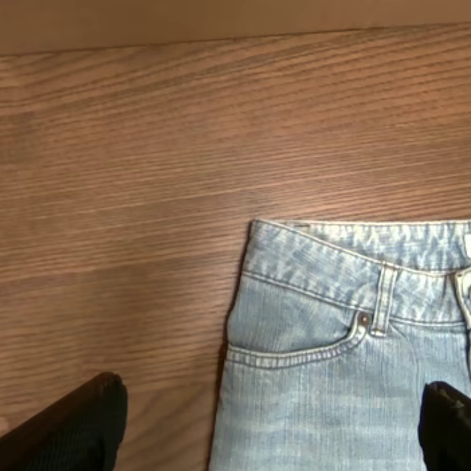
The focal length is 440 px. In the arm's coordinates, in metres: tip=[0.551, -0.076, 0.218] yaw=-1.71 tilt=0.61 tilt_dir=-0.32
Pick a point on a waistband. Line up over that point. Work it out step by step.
Waistband: pixel (357, 263)
Where the gripper would land: (235, 334)
Offset right in the picture ≈ 0.090 m
Offset up in the picture ≈ 0.052 m
Picture right, in the arm's axes = (cos(yaw), sin(yaw)) = (cos(-1.71), sin(-1.71)) = (-0.139, -0.990)
Picture up, in the arm's axes = (-sin(yaw), cos(yaw)) = (0.990, -0.139)
Move = offset right × picture right + offset up × picture up = 0.090 × (-0.139, -0.990) + 0.052 × (0.990, -0.139) = (0.039, -0.096) m
Target = tip + move = (0.551, -0.076) + (0.039, -0.096) = (0.590, -0.172) m
Length of the move = √(0.039² + (-0.096)²) = 0.104 m
Already lined up (within 0.02 m)? 0.104 ≥ 0.02, so no
